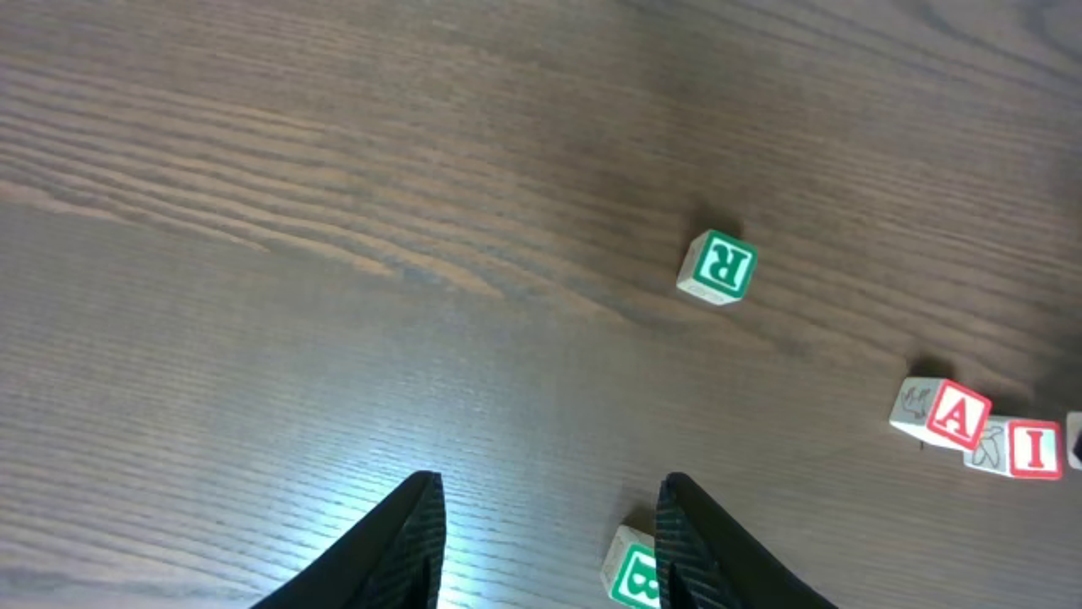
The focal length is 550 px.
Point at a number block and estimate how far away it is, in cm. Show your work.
Position in the image: (1016, 454)
Edge pixels: (1011, 475), (1017, 418)
Span in the image = √((1017 - 1011)² + (475 - 418)²) = 57 px
True span ≈ 3.0 cm
Depth = focal length · true span / span in the image = 550 · 3.0 / 57 = 28.9 cm
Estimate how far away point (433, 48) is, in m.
0.326
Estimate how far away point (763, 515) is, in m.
0.309
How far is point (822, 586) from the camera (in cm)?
30.7
